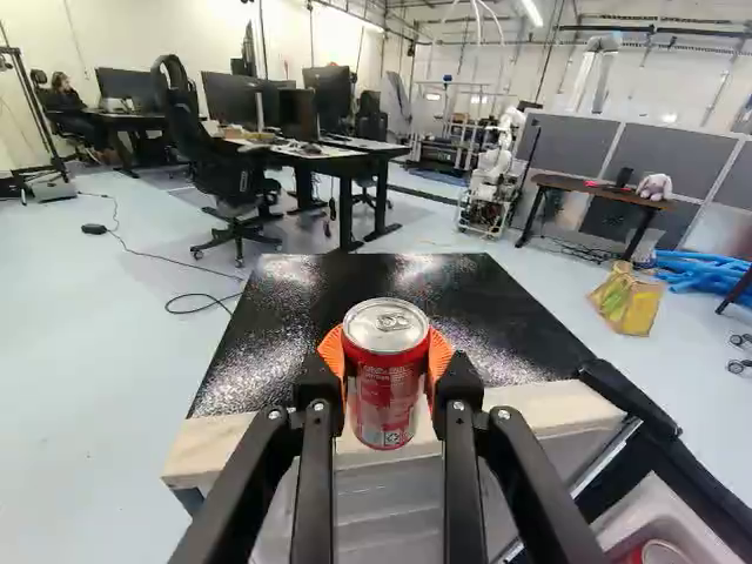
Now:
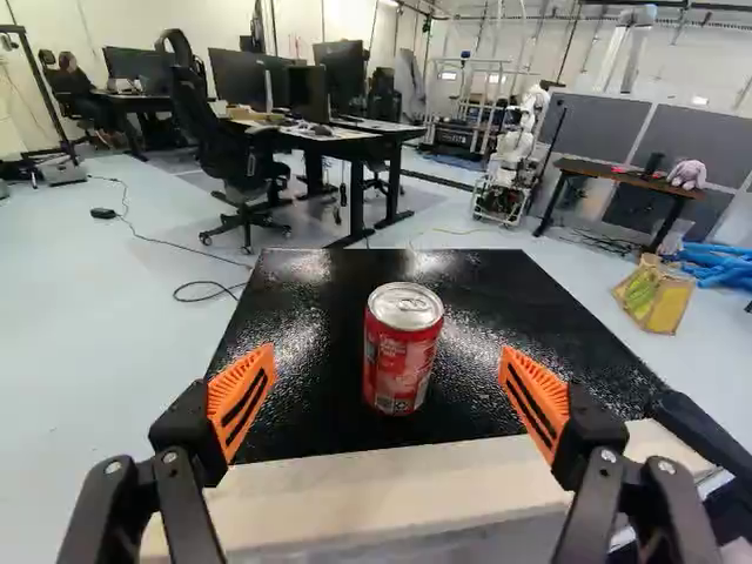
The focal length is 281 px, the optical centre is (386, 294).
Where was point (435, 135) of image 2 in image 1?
[421, 153]
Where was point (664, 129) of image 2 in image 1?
[633, 146]
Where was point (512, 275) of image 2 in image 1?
[476, 274]
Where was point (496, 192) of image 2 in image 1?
[479, 205]
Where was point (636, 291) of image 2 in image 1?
[610, 297]
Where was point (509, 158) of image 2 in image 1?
[490, 173]
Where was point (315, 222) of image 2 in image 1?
[306, 235]
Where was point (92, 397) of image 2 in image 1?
[85, 407]
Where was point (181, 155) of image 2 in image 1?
[172, 172]
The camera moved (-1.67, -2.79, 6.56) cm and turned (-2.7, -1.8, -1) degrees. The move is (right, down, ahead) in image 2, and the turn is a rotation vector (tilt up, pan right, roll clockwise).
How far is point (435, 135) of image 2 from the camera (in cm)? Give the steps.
Same point in image 1: (421, 153)
Lens distortion: small
Corrected for the turn = (421, 153) rotated by (2.7, 1.8, 1) degrees = (434, 136)
Parallax in x = 434 − 435 = -1 px, too small to triangulate
Depth ≈ 548.8 cm
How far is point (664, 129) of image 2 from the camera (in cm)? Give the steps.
Same point in image 1: (633, 146)
Lens distortion: too large to triangulate
Depth ≈ 229.5 cm
